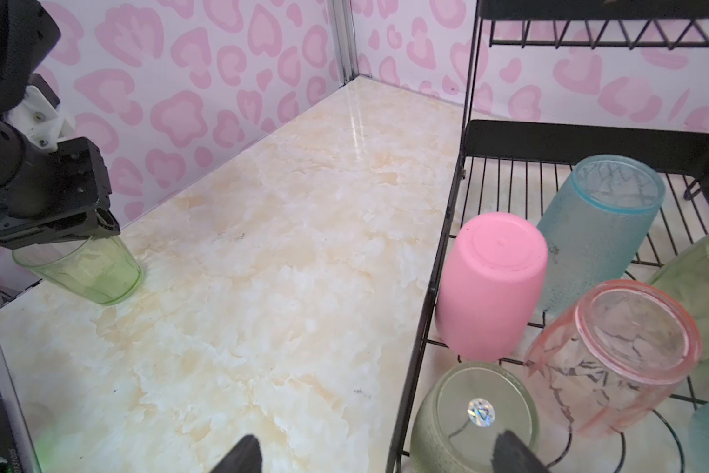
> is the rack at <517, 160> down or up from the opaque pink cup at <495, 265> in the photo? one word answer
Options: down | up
up
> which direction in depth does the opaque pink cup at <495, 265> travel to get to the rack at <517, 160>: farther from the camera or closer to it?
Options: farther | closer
farther
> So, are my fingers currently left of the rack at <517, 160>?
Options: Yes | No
Yes
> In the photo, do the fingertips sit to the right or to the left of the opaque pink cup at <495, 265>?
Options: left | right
left
